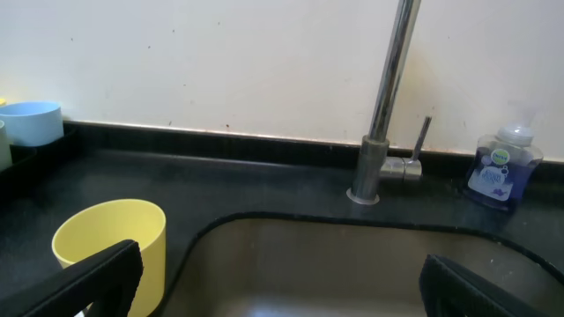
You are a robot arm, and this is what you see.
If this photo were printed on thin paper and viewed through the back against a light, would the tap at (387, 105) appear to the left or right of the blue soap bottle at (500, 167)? right
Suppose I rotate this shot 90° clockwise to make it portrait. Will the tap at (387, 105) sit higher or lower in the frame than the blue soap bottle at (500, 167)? higher
